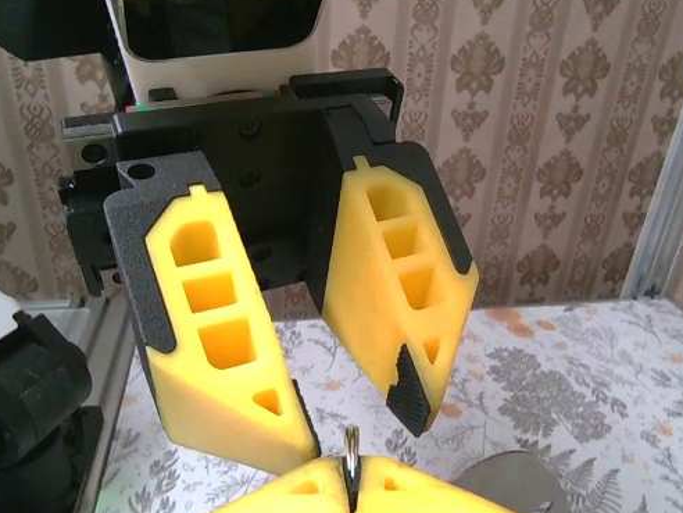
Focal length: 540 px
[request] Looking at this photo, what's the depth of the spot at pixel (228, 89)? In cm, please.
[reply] 15.8cm
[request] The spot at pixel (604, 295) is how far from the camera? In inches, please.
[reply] 33.1in
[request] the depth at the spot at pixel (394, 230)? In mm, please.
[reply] 135mm
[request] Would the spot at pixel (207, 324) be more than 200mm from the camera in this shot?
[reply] Nope
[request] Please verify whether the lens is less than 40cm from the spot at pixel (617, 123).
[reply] Nope
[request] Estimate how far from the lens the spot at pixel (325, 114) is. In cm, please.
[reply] 15.1cm
